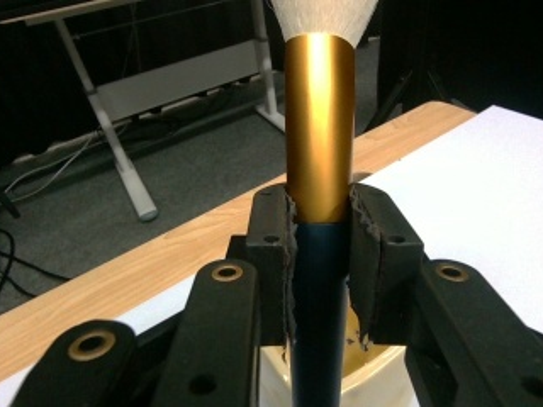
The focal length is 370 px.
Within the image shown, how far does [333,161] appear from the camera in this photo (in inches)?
3.67

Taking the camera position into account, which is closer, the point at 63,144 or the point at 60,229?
the point at 60,229

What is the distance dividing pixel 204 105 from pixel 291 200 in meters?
2.134

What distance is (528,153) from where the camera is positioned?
0.429m

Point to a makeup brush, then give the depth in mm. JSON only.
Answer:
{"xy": [318, 128], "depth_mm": 92}

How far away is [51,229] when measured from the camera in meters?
1.457

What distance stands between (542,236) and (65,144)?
2114 mm

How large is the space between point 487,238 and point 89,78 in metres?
1.456

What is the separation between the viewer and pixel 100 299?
371 mm

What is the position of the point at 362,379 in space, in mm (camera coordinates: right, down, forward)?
(38, 74, 153)

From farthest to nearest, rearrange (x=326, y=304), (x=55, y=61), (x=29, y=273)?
(x=55, y=61), (x=29, y=273), (x=326, y=304)

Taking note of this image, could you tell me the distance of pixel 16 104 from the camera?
1734 millimetres

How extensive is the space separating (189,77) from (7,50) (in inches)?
30.75

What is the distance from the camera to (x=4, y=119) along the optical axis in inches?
68.42

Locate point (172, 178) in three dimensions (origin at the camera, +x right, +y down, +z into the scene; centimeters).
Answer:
(-42.9, -10.7, 161.4)

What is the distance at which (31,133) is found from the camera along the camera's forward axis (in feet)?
6.014

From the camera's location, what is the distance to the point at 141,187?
1.517 meters

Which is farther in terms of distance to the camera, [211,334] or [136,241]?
[136,241]
